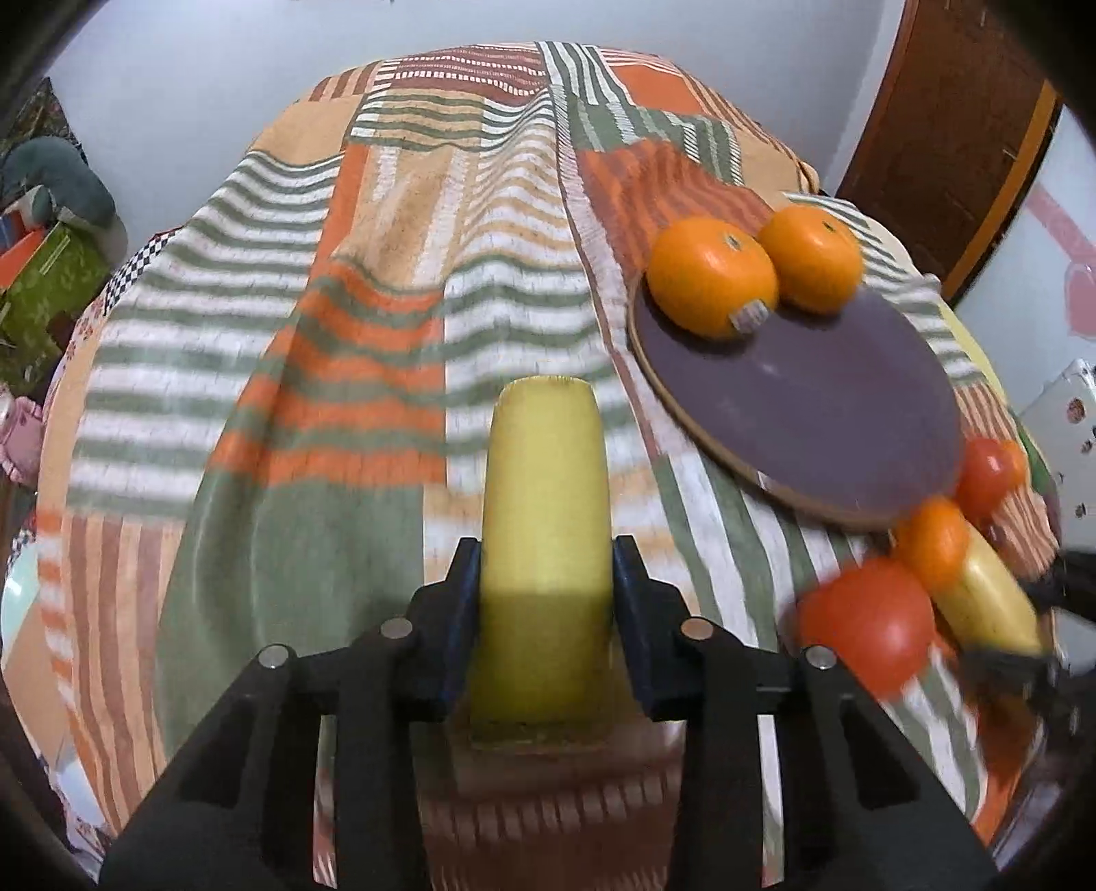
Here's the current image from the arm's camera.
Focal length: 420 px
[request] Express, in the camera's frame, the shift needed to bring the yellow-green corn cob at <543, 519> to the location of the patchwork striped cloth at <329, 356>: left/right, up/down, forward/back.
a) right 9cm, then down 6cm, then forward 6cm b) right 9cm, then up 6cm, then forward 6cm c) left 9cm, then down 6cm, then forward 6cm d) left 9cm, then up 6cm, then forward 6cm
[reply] d) left 9cm, then up 6cm, then forward 6cm
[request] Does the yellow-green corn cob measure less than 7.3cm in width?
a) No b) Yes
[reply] b) Yes
